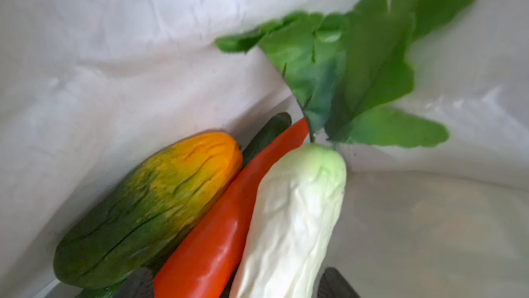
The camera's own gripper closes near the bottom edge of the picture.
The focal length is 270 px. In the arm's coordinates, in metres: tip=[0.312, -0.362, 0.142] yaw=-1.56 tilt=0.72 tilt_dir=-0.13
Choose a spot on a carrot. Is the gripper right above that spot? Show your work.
Carrot: pixel (190, 280)
Spot straight below the gripper: (218, 253)
Gap right in the image: about -0.015 m
Gap up in the image: about -0.012 m
Image right, in the arm's axes = (cos(yaw), sin(yaw)) = (cos(-1.56), sin(-1.56)) = (0.011, -1.000)
Image up, in the arm's axes = (-sin(yaw), cos(yaw)) = (1.000, 0.011)
Move = gap right * image right + gap up * image up = -0.015 * (0.011, -1.000) + (-0.012) * (1.000, 0.011) = (-0.012, 0.015) m
New position = tip + move = (0.312, -0.362) + (-0.012, 0.015) = (0.300, -0.347) m
Length of the move = sqrt((-0.012)^2 + 0.015^2) = 0.019 m
Lined up (within 0.02 m)? 0.019 < 0.02, so yes
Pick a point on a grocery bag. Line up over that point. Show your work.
Grocery bag: pixel (42, 9)
Spot straight below the gripper: (218, 253)
Gap right in the image: about -0.047 m
Gap up in the image: about 0.065 m
Image right, in the arm's axes = (cos(yaw), sin(yaw)) = (cos(-1.56), sin(-1.56)) = (0.011, -1.000)
Image up, in the arm's axes = (-sin(yaw), cos(yaw)) = (1.000, 0.011)
Move = gap right * image right + gap up * image up = -0.047 * (0.011, -1.000) + 0.065 * (1.000, 0.011) = (0.064, 0.048) m
New position = tip + move = (0.312, -0.362) + (0.064, 0.048) = (0.376, -0.314) m
Length of the move = sqrt(0.064^2 + 0.048^2) = 0.080 m
Lined up before moving (within 0.02 m)? 0.080 >= 0.02, so no
